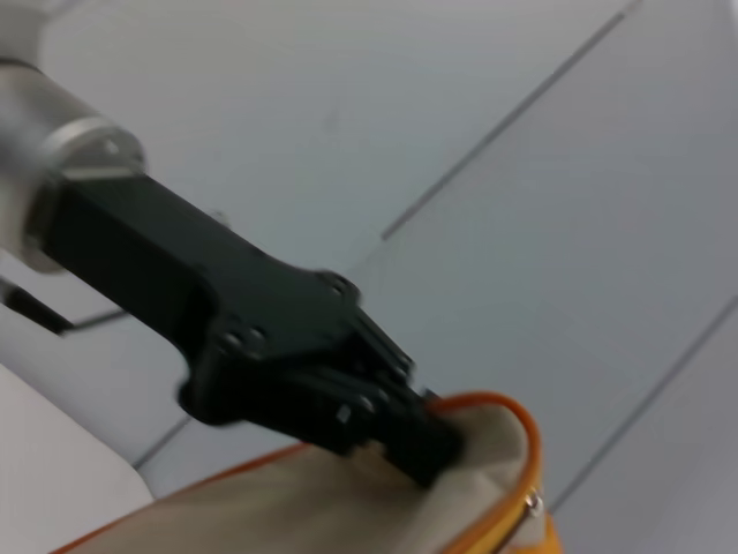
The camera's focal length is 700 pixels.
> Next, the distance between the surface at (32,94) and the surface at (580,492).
The straight-line distance between the surface at (32,94) and the surface at (580,492) is 63.7 centimetres.
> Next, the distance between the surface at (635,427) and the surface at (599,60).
The straight-line distance between the surface at (635,427) and the surface at (599,60) is 46.2 centimetres.
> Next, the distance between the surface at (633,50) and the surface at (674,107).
The straight-line distance between the surface at (633,50) and the surface at (674,107) is 9.6 centimetres.
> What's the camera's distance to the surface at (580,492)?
In this image, the depth of the surface at (580,492) is roughly 70.1 centimetres.
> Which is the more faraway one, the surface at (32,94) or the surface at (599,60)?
Of the surface at (32,94) and the surface at (599,60), the more distant from the viewpoint is the surface at (599,60).
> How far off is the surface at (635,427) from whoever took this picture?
The distance from the camera to the surface at (635,427) is 71.9 centimetres.
